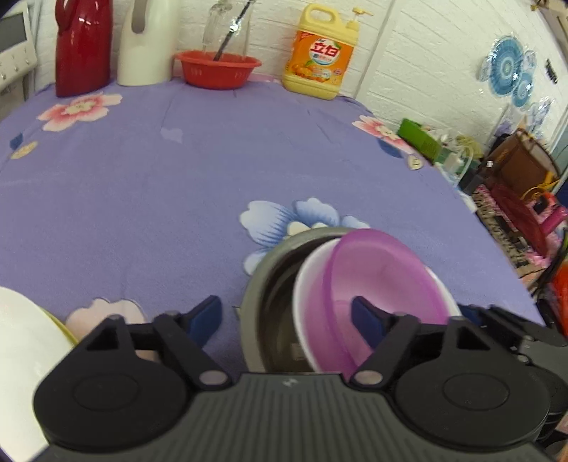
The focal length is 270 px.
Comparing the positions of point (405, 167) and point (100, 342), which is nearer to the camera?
point (100, 342)

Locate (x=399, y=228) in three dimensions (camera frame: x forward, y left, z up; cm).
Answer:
(27.4, -11.6, 0.8)

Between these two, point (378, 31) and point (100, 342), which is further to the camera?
point (378, 31)

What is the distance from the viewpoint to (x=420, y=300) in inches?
6.20

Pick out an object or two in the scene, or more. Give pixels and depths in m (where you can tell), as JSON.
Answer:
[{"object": "metal bowl", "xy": [259, 284], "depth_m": 0.141}, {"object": "table", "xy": [177, 184], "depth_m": 0.227}, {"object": "white bowl", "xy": [305, 284]}, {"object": "purple bowl", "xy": [376, 295], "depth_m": 0.171}]

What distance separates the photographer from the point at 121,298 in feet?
0.457

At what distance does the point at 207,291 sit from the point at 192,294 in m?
0.011

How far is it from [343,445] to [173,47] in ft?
2.022

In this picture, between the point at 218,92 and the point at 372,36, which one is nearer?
the point at 218,92

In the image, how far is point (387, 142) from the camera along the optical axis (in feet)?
1.566

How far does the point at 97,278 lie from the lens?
0.142m

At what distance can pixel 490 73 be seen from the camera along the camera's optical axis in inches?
27.87

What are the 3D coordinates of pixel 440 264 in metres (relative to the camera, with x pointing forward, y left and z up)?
(0.252, -0.158, -0.031)

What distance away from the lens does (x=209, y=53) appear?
0.424 m

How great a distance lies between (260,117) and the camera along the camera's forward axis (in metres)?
0.389

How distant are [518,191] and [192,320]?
3.710ft

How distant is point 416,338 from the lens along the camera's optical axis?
83 mm

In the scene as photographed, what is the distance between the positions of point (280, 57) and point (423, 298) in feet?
2.206
